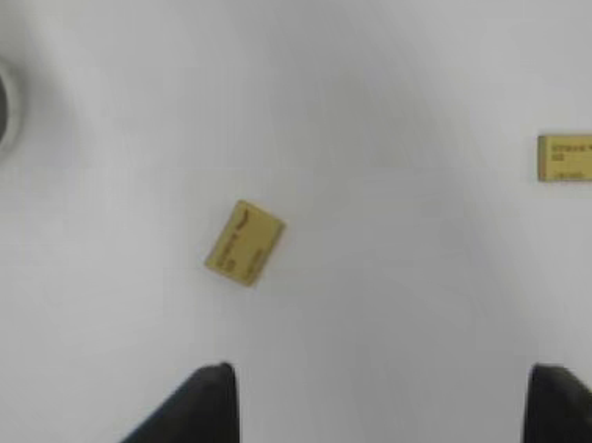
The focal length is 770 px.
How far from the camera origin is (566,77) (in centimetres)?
34.7

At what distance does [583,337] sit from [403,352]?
87 millimetres

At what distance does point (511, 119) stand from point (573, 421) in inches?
10.59

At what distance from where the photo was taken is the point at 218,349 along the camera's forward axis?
0.34 metres

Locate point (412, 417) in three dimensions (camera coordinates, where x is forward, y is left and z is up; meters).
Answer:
(0.353, -0.054, -0.090)

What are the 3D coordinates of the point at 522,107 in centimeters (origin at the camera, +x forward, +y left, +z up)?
(34.6, -10.4, 5.3)

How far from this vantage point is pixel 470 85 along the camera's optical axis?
34.4 cm

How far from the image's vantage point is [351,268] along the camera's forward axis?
34.6 cm

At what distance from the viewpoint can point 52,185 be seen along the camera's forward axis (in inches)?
13.18

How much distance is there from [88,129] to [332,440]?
0.17 metres

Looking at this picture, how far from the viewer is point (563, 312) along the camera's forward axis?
1.164ft

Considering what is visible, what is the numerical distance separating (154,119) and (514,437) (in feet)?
0.72

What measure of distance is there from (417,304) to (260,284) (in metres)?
0.07

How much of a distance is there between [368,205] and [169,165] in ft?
0.29

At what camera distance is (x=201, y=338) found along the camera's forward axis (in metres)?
0.34

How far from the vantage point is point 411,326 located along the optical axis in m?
0.35

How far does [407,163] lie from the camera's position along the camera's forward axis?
34.5cm

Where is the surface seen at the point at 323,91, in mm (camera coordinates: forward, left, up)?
(340, -12, 57)
